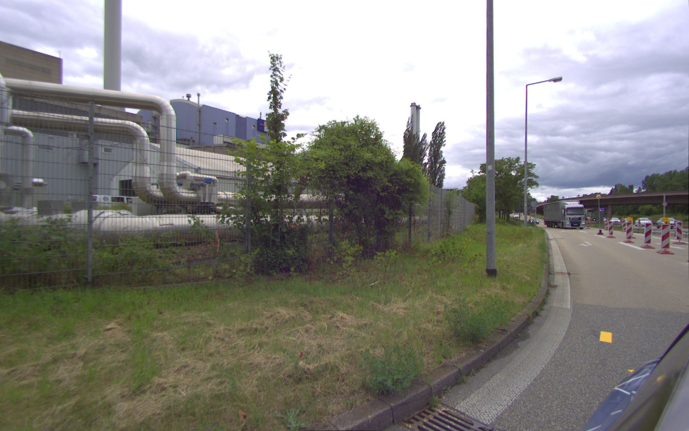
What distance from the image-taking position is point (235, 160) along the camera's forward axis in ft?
20.6

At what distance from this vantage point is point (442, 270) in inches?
312

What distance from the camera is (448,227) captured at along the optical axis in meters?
19.0

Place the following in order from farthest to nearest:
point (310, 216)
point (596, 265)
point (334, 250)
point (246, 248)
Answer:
point (596, 265) → point (334, 250) → point (310, 216) → point (246, 248)

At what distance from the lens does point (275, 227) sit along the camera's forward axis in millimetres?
7342

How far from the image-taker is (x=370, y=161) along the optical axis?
8.92 metres

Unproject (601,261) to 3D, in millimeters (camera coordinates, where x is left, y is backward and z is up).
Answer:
(-8965, -12197, -1645)

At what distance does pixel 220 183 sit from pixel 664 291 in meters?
8.96

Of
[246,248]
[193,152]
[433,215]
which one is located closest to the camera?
[193,152]

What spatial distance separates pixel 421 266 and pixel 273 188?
3906 mm

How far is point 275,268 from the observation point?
7186 mm

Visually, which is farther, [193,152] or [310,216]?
[310,216]

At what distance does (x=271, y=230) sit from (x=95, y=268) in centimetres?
298

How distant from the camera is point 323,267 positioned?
8166 millimetres

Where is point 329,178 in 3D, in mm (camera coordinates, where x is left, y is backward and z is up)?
(232, -7983, 712)

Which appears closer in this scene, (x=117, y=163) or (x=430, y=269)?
(x=117, y=163)

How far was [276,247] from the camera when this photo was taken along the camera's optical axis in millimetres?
7173

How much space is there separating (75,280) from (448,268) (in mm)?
7285

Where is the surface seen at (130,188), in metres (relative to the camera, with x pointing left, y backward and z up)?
(3.14, -5.32, 0.33)

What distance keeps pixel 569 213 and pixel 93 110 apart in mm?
56746

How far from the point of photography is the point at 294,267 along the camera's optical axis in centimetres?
756

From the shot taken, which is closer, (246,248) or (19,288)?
(19,288)

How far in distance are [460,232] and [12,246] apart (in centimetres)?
2115
